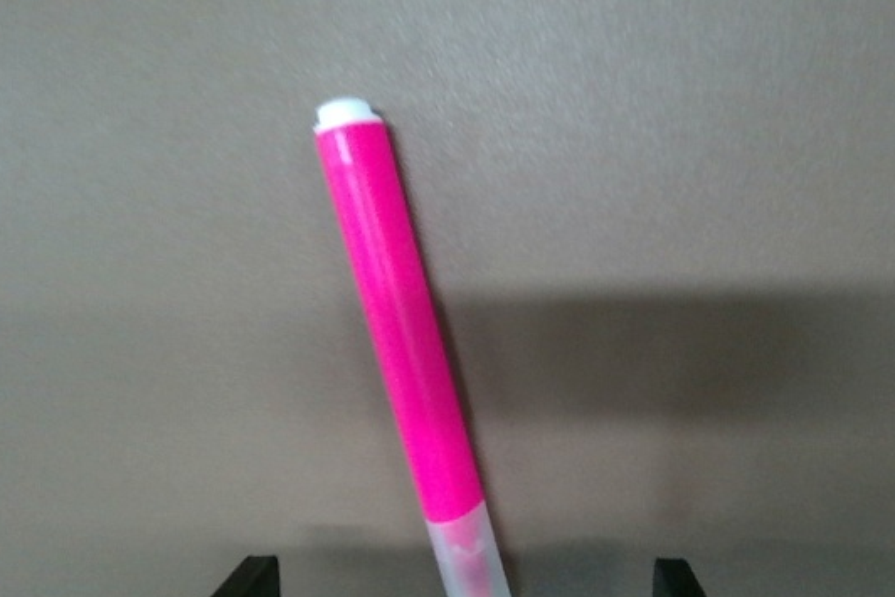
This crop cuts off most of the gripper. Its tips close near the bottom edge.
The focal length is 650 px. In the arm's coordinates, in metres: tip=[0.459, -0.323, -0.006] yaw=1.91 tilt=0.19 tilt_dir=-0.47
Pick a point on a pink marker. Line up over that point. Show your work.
Pink marker: at (352, 135)
Going straight down, the gripper lands at: (467, 574)
Error right in the picture: about -0.020 m
Error up in the picture: about 0.107 m
Picture right, in the arm's axes = (cos(yaw), sin(yaw)) = (cos(1.91), sin(1.91)) = (-0.333, 0.943)
Picture up, in the arm's axes = (-sin(yaw), cos(yaw)) = (-0.943, -0.333)
Move = error right * picture right + error up * picture up = -0.020 * (-0.333, 0.943) + 0.107 * (-0.943, -0.333) = (-0.094, -0.054) m
Target = tip + move = (0.459, -0.323) + (-0.094, -0.054) = (0.365, -0.377) m
Distance to move = sqrt((-0.094)^2 + (-0.054)^2) = 0.108 m
Already lined up (within 0.02 m)? 0.108 >= 0.02, so no
